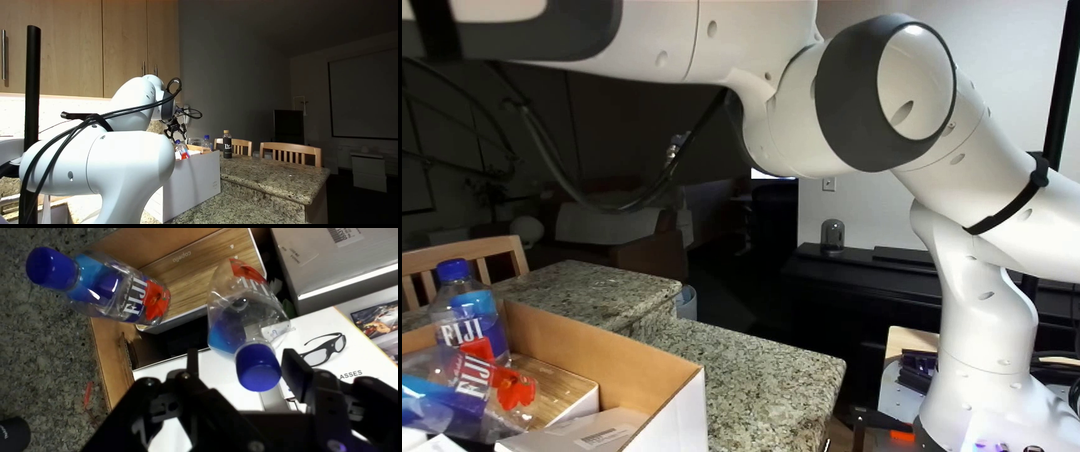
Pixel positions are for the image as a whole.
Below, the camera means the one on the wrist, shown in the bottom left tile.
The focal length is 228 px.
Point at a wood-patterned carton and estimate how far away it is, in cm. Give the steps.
Location: (192, 278)
Edge pixels: (179, 249), (205, 303)
Size in the image = √((205 - 179)² + (303 - 249)²) = 60 px
Actual size ≈ 9.0 cm
Depth = focal length · actual size / size in the image = 228 · 9.0 / 60 = 34.2 cm
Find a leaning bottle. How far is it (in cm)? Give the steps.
Location: (242, 312)
Edge pixels: (215, 351), (277, 299)
Size in the image = √((277 - 215)² + (351 - 299)²) = 81 px
Actual size ≈ 7.2 cm
Depth = focal length · actual size / size in the image = 228 · 7.2 / 81 = 20.3 cm
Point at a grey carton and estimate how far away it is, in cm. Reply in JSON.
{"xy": [336, 262], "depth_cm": 24.9}
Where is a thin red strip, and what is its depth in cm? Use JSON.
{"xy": [88, 394], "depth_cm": 42.2}
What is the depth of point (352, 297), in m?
0.26
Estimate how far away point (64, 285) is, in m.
0.18
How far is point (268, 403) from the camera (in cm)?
25.0
